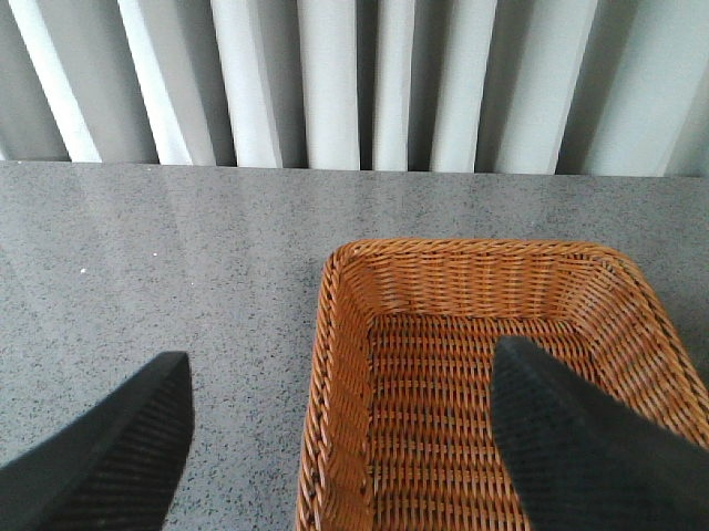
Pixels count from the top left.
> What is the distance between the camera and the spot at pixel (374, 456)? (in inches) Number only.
14.4
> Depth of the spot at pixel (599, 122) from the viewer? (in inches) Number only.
24.4
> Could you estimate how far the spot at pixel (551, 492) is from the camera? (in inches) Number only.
3.5
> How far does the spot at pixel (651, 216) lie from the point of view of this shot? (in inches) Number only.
23.1
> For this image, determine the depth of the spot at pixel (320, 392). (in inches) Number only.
13.5
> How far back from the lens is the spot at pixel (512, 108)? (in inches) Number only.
23.8
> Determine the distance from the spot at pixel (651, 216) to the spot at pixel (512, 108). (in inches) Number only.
7.4
